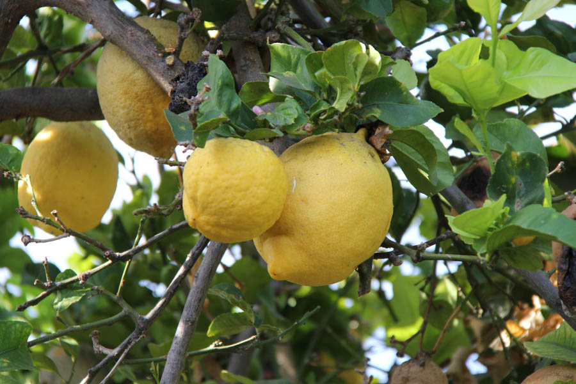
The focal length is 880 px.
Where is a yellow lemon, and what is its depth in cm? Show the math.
Pixel: (328, 210)
Edge pixels: (297, 283), (363, 129)
Apparent size = sqrt((363 - 297)**2 + (283 - 129)**2) = 168 px
Physical size ~ 11.5 cm
Distance = focal length * physical size / apparent size = 880 * 11.5 / 168 = 60.2 cm
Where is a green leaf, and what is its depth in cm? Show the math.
Pixel: (395, 104)
Edge pixels: (360, 90), (435, 115)
Apparent size = sqrt((435 - 360)**2 + (115 - 90)**2) = 79 px
Physical size ~ 5.6 cm
Distance = focal length * physical size / apparent size = 880 * 5.6 / 79 = 62.4 cm
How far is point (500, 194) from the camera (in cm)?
60.9
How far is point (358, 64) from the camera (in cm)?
61.0
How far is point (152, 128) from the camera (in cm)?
80.1
